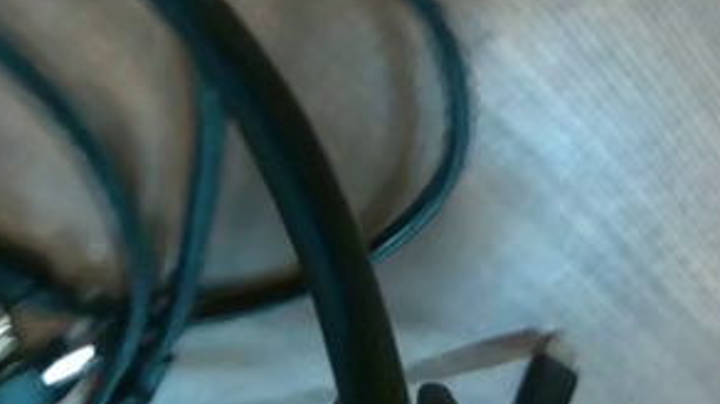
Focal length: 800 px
The depth of the point at (556, 269) is 0.229 meters.
Along the camera's viewing axis, the point at (141, 109) is 0.159 meters out.
When the point at (43, 75) and the point at (696, 326) are compared by camera distance, the farther is the point at (696, 326).
